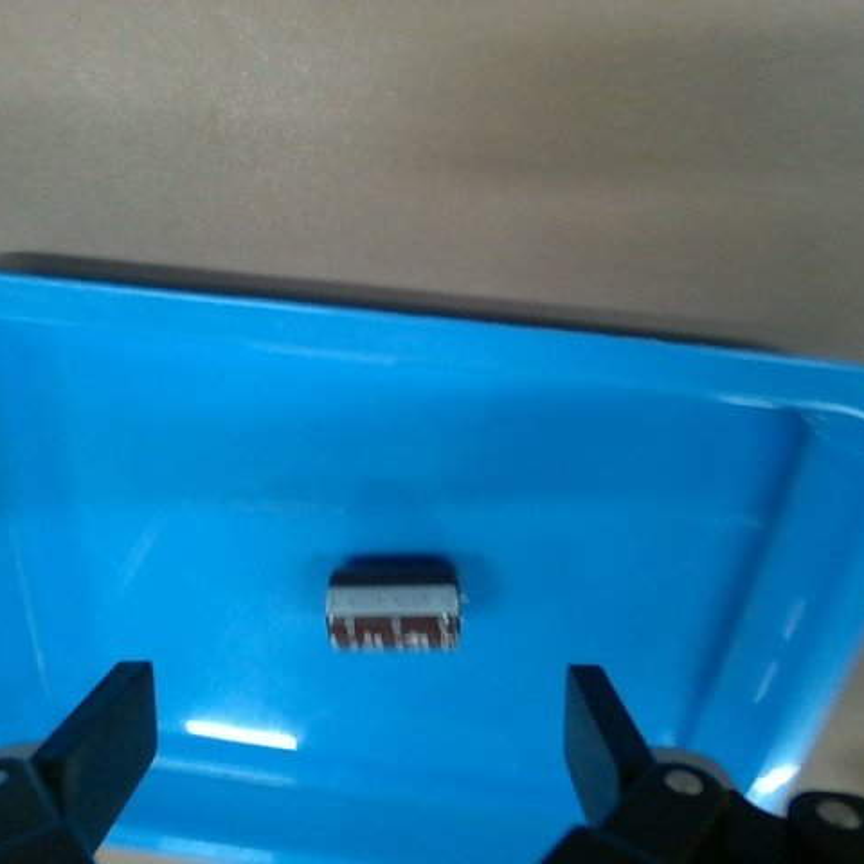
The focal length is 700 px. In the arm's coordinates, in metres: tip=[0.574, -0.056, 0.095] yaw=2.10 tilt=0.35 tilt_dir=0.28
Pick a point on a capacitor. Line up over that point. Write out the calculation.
Capacitor: at (395, 609)
Spot straight below the gripper: (397, 498)
Error right in the image ≈ 0.000 m
Error up in the image ≈ -0.034 m
Image right, in the arm's axes = (cos(yaw), sin(yaw)) = (cos(2.10), sin(2.10)) = (-0.505, 0.863)
Image up, in the arm's axes = (-sin(yaw), cos(yaw)) = (-0.863, -0.505)
Move = error right * image right + error up * image up = 0.000 * (-0.505, 0.863) + (-0.034) * (-0.863, -0.505) = (0.029, 0.017) m
Target = tip + move = (0.574, -0.056) + (0.029, 0.017) = (0.603, -0.039) m
Distance to move = sqrt(0.029^2 + 0.017^2) = 0.034 m
Lined up to begin with (within 0.02 m)? 0.034 >= 0.02, so no
